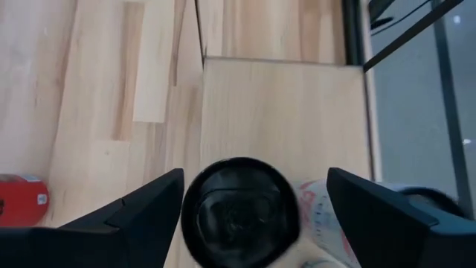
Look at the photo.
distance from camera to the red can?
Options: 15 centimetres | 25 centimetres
25 centimetres
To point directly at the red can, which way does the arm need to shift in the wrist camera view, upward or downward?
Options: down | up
down
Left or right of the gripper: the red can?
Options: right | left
left
